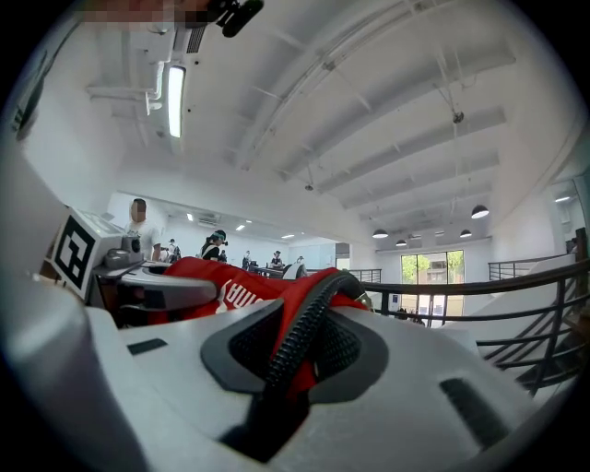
Question: Point x=259, y=195 and point x=289, y=108: which one is nearer to the camera? Tell me briefly.
Answer: Point x=289, y=108 is closest.

Question: What's the distance from my viewpoint to point x=378, y=232 in meters? No need to be exact. Tell me briefly.
Answer: Maybe 4.3 metres.

Question: I'd like to know the distance between point x=395, y=207 and point x=289, y=108. In meters, please. No need to be exact. Tell me briefly.
Answer: Roughly 5.6 metres in a straight line.

Question: What's the camera depth reading for point x=395, y=207 in meters? No need to be exact. Tell me briefly.
Answer: 5.2 metres, roughly.

Question: Figure out whether point x=273, y=243 or point x=221, y=234 is nearer the camera. Tell me briefly.
Answer: That's point x=221, y=234.

Question: Say the depth of point x=416, y=173. In meters, please. No need to be exact. Tell me briefly.
Answer: Around 3.3 metres.

